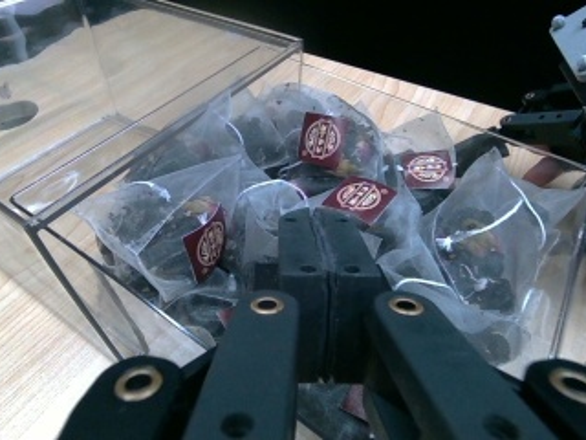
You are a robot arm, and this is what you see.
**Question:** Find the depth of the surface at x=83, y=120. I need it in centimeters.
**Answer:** 31.7

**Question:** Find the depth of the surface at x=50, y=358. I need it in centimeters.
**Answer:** 19.6

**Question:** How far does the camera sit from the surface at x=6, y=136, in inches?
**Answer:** 10.7

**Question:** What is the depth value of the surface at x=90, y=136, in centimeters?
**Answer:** 31.7

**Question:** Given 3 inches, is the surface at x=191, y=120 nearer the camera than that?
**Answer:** nope

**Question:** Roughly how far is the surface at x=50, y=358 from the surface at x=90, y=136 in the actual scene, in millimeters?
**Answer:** 189

